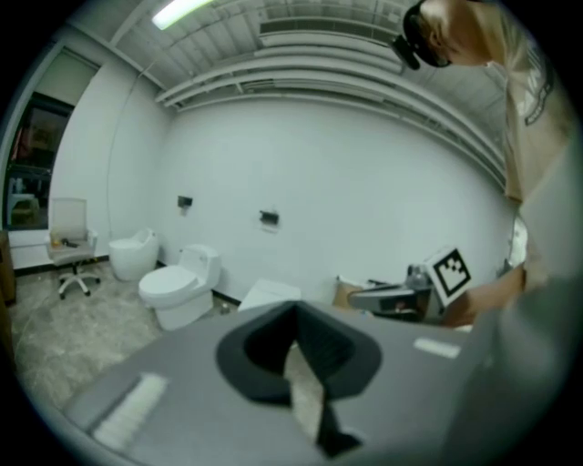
Along the camera's viewing axis, the point at x=221, y=264 is 1.41 m out.
From the viewpoint of this photo, the point at x=264, y=230 is 1.33 m away.
The camera sees the point at x=211, y=302 at a depth of 1.24 m.
Of the point at x=316, y=153 and the point at x=231, y=294, the one with the larger depth is the point at x=231, y=294.
Judging by eye, the point at x=238, y=149 is 1.32 m from the camera.
Measured in 3D, the distance from the point at x=231, y=294 to the point at x=188, y=136 is 2.23 m.
The depth of the point at x=188, y=136 is 1.42 m.
Going straight from the point at x=211, y=302 to the point at x=264, y=230 covers 0.97 m.
